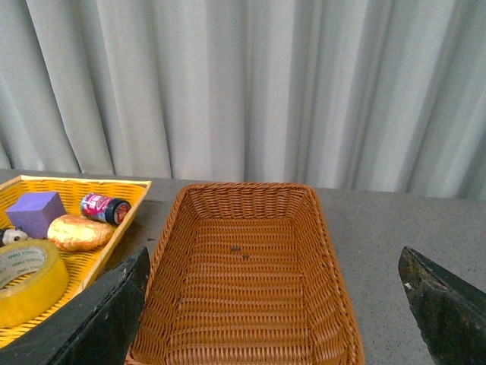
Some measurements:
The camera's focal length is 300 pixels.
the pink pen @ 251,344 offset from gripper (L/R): Not in frame
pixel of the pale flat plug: Not in this picture
